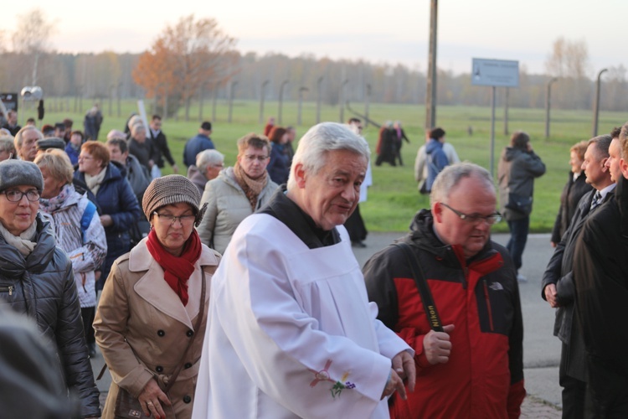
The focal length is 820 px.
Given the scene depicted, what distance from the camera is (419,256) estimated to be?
370 cm

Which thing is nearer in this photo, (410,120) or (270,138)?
(270,138)

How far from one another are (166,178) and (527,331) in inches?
227

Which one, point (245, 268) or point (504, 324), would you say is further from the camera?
point (504, 324)

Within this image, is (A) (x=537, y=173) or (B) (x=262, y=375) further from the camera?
(A) (x=537, y=173)

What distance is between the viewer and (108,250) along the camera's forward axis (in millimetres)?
7914

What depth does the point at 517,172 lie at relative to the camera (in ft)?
39.9

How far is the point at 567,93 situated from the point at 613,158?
59718mm

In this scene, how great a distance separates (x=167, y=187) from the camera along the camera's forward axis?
14.1 feet

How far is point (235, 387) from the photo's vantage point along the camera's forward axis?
278 centimetres

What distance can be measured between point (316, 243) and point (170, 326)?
1.45 meters

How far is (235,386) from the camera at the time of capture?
2.78 meters

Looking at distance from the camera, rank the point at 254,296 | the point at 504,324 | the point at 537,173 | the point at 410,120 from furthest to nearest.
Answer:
the point at 410,120 → the point at 537,173 → the point at 504,324 → the point at 254,296

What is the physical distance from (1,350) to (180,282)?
3.41 m

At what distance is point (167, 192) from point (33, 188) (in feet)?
2.25

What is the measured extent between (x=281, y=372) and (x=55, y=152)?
4028mm

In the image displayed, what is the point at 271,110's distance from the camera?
70.1 metres

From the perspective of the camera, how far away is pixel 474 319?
11.8ft

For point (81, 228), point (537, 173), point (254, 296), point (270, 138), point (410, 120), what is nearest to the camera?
point (254, 296)

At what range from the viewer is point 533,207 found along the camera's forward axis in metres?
21.1

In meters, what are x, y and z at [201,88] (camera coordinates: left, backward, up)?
(9.10, -66.44, 9.78)

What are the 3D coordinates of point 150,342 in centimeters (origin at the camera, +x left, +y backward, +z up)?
(81, -409, -66)

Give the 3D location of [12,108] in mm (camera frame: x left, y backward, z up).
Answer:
(6473, -17672, 2170)
